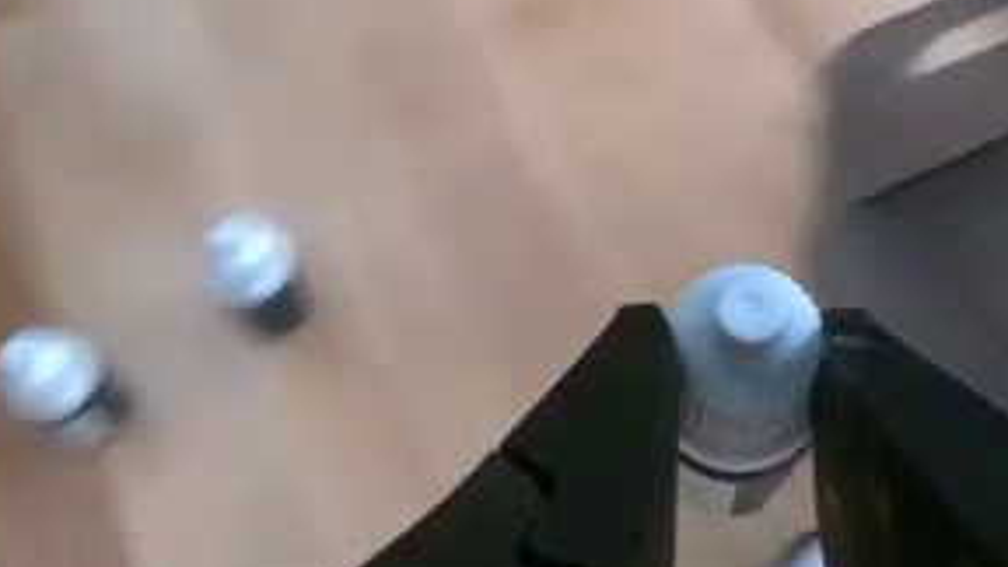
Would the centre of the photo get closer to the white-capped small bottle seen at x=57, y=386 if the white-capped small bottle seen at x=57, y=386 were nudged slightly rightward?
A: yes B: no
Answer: A
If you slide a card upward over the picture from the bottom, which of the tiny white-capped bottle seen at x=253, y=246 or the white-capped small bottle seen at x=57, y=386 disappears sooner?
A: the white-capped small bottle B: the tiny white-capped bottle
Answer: A
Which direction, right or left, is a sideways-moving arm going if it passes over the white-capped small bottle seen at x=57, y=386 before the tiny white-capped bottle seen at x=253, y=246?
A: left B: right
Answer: B
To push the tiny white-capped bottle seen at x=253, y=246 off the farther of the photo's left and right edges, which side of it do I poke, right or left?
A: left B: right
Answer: A
